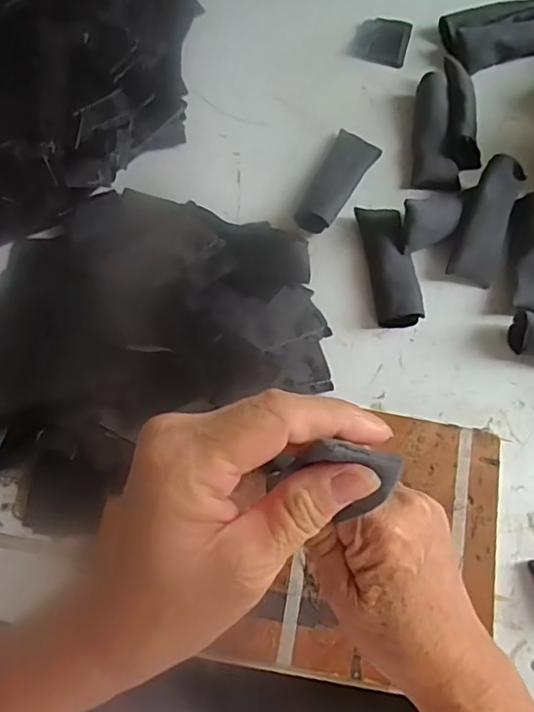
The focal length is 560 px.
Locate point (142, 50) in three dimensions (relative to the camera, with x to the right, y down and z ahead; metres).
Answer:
(-0.112, -0.274, 0.502)

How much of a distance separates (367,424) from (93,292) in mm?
301

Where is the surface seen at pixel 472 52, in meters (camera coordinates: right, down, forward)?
(0.194, -0.287, 0.528)

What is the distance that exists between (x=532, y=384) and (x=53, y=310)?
37.7 centimetres

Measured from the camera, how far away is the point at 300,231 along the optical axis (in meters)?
0.48

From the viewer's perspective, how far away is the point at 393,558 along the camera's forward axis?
0.771 ft

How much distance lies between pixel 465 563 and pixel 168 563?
0.937ft

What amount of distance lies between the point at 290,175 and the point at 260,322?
15.9 cm

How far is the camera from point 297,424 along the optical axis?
170mm

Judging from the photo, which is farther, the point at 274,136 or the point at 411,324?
the point at 274,136

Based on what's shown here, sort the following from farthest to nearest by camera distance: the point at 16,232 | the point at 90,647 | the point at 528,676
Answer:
1. the point at 16,232
2. the point at 528,676
3. the point at 90,647

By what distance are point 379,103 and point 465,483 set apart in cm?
35.9

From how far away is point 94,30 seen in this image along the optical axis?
1.602ft

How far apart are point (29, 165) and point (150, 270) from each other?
13.3cm

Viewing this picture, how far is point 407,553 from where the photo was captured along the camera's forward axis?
239mm

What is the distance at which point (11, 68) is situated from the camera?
460 mm

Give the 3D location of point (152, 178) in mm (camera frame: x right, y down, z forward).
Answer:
(-99, -154, 485)

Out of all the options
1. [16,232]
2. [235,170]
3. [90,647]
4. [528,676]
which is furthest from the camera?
[235,170]

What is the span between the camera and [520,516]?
412 millimetres

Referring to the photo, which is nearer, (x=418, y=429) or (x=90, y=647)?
(x=90, y=647)

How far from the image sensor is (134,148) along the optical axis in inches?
18.99

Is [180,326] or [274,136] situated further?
[274,136]

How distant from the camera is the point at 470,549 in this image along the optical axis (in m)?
0.39
